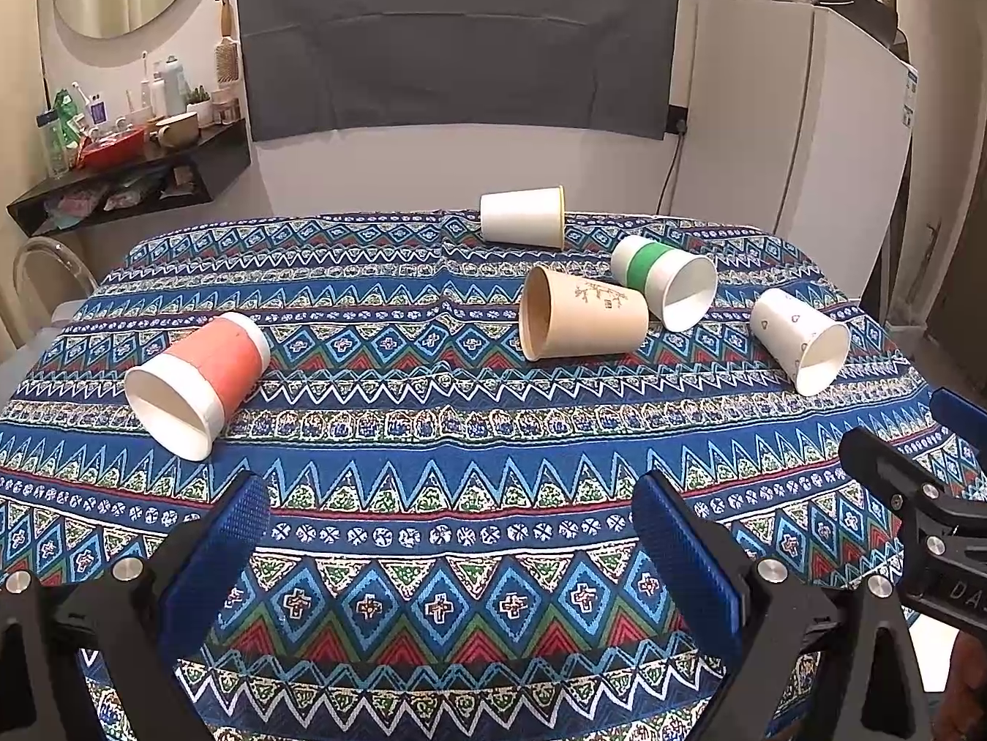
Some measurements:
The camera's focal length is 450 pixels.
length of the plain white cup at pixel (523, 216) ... 9.1 cm
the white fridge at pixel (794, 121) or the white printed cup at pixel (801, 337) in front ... The white printed cup
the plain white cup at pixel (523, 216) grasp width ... 6.1 cm
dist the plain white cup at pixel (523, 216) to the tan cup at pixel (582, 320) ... 20.1 cm
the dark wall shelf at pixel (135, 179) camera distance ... 83.4 cm
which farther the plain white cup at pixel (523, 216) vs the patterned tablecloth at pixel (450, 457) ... The plain white cup
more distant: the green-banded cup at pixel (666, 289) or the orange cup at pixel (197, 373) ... The green-banded cup
